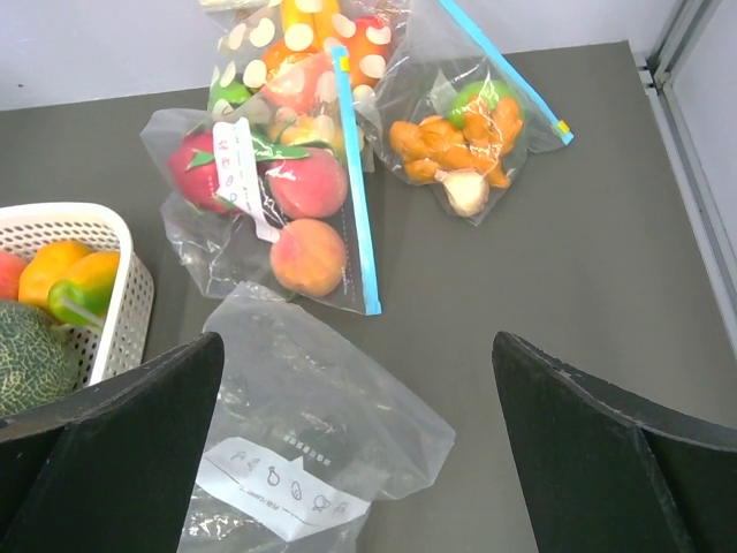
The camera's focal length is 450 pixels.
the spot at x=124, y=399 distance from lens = 0.088 meters
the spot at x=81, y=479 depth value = 0.074 meters
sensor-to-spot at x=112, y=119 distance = 0.621 meters
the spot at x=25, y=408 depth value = 0.371 meters
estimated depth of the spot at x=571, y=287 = 0.433 meters
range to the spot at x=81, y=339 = 0.427 meters
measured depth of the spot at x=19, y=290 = 0.449 meters
